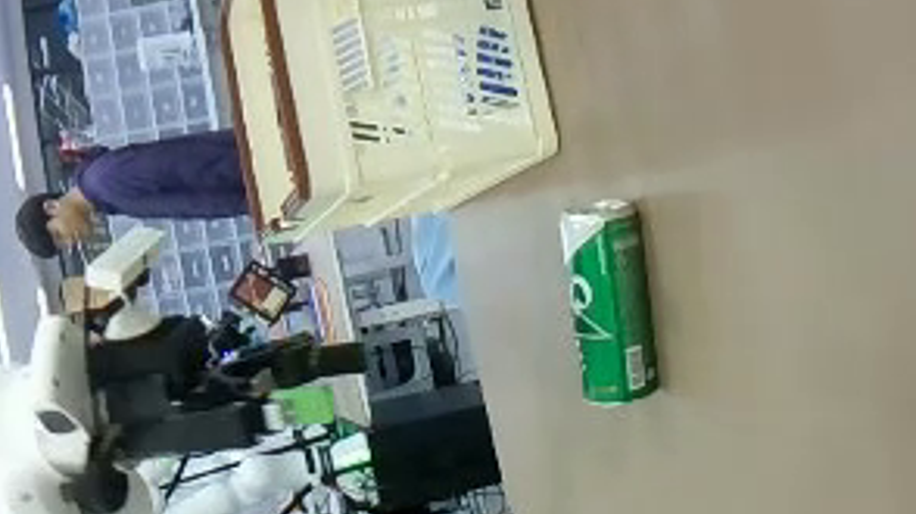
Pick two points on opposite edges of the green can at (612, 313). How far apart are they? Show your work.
Real span ≈ 13.3 cm
Endpoints: (597, 202), (625, 403)
Span in the image = sqrt((625 - 597)^2 + (403 - 202)^2) = 203 px
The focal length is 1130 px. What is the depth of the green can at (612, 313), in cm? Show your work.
Depth = focal length * real span / span in the image = 1130 * 13.3 / 203 = 74.0 cm
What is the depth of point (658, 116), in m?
0.666
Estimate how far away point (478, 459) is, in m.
3.368
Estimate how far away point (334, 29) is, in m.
0.775
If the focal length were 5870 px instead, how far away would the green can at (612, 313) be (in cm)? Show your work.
Depth = focal length * real span / span in the image = 5870 * 13.3 / 203 = 384.6 cm
